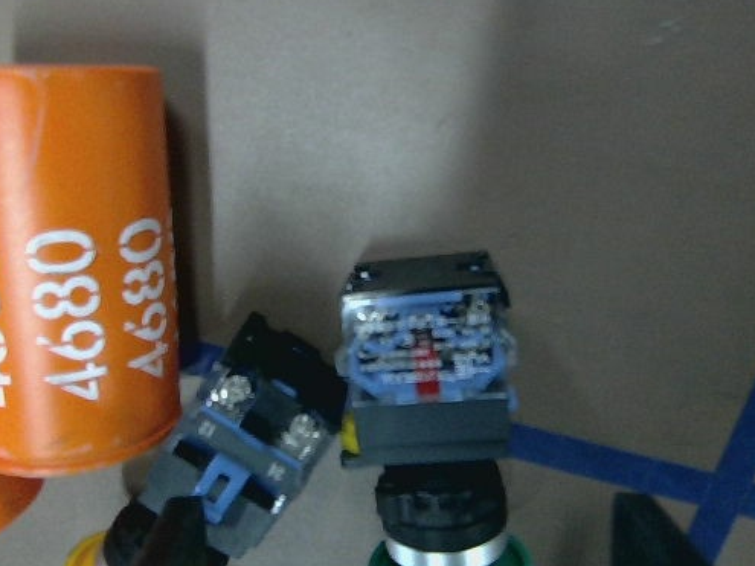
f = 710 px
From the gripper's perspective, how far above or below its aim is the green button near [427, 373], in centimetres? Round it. Up: 3 cm
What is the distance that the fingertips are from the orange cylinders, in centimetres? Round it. 9 cm
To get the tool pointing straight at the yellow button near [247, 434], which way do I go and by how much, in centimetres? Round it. Left: 4 cm / up: 2 cm
